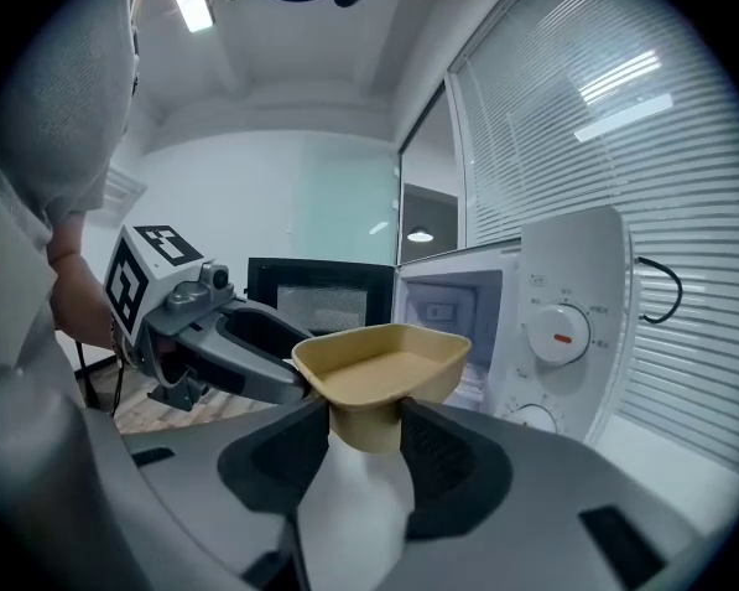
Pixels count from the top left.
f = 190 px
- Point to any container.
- (383, 362)
